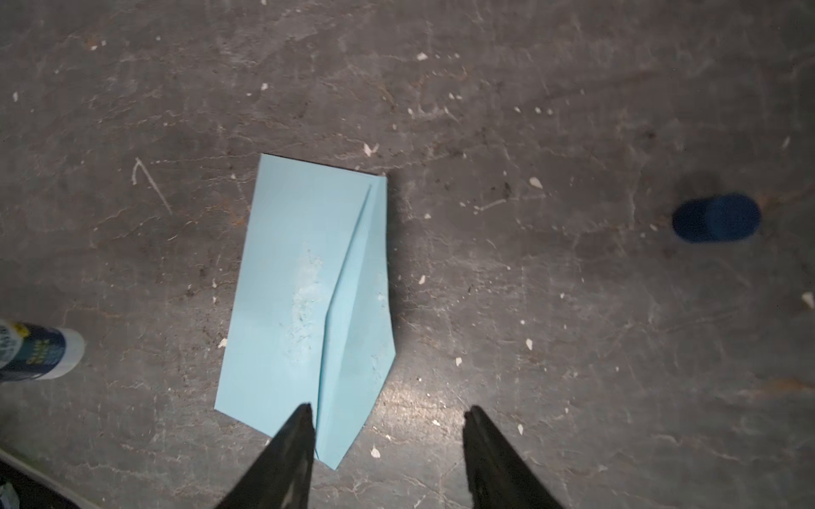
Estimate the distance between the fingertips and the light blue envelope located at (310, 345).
Roughly 0.157 meters.
